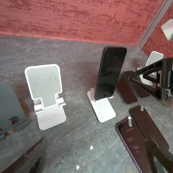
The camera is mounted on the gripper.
1. What is the current distance between the fingertips and the phone seen at [110, 73]?
1. 399 mm
2. 191 mm
2
2. How big is the sideways gap from the hand to the empty white stand seen at [44, 88], and which way?
1. 113 mm to the right
2. 113 mm to the left
2
3. Tell me the along-axis distance from the gripper's tips to the empty white stand seen at [44, 88].
1. 226 mm
2. 78 mm
3. 133 mm
3
